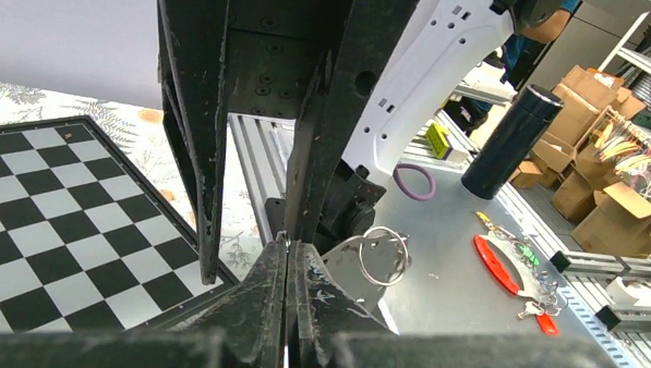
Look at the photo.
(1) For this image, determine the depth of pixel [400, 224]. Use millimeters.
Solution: Around 704 millimeters.
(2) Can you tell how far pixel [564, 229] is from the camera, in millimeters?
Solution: About 2967 millimeters.
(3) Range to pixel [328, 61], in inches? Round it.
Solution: It's roughly 6 inches from the lens.
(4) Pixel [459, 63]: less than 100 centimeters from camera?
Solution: Yes.
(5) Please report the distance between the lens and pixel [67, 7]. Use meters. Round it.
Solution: That's 0.60 meters.
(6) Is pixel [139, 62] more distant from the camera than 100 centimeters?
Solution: No.
